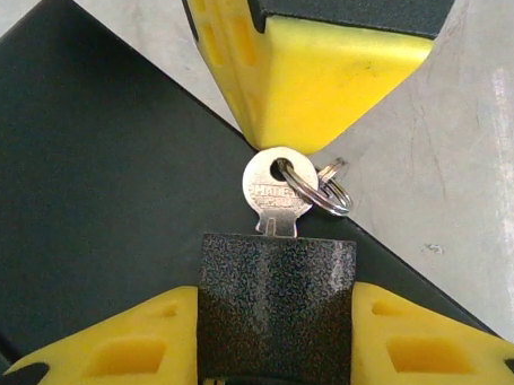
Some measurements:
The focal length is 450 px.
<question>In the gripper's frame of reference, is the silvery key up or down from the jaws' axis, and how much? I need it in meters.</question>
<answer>Up 0.021 metres</answer>
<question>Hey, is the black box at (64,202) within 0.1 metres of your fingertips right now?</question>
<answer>Yes</answer>
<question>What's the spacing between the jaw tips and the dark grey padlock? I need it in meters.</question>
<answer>~0.011 metres</answer>
